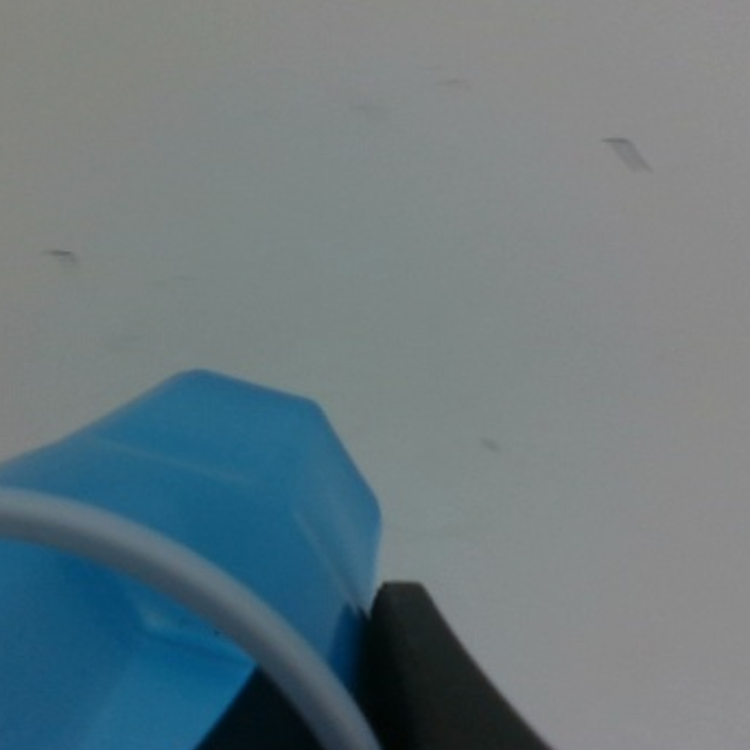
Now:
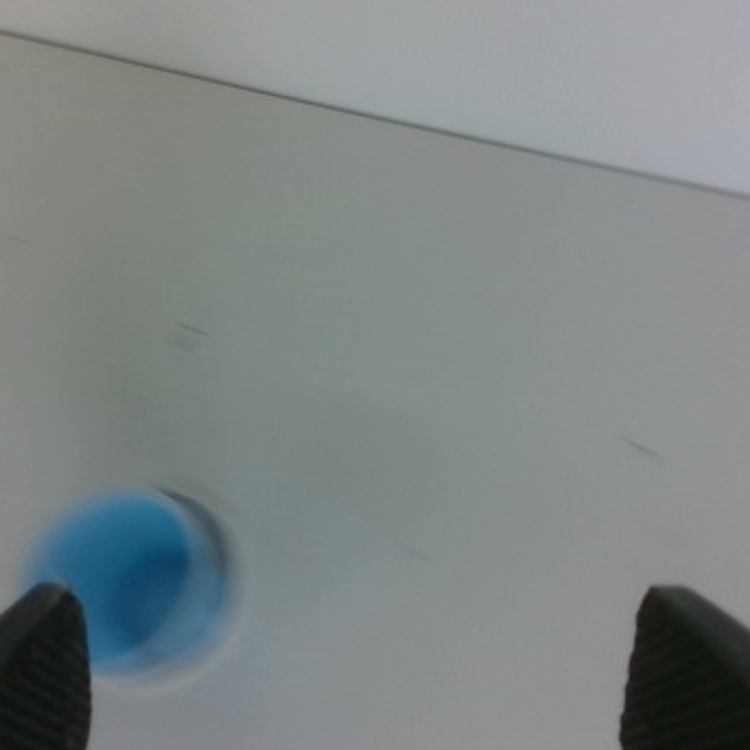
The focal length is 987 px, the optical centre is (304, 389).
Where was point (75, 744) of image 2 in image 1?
on the gripper
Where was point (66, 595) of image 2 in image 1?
on the gripper
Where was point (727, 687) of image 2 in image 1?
on the gripper
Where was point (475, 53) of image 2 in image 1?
out of view
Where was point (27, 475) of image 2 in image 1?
out of view
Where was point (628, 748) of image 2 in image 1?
on the gripper
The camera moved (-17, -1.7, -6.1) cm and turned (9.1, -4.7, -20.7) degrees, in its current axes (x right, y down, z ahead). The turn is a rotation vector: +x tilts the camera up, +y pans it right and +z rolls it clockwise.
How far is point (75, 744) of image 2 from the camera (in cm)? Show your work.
Match in image 1: it moves with the camera, so can't triangulate
Depth by eye ≈ 11.4 cm
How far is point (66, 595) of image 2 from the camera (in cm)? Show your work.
Match in image 1: it moves with the camera, so can't triangulate
Depth by eye ≈ 11.2 cm
